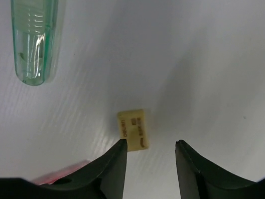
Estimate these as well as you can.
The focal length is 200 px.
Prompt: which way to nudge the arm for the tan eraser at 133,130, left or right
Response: Left

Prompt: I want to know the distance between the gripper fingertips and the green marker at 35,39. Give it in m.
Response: Around 0.11 m

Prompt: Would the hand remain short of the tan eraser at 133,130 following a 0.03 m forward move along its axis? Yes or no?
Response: No

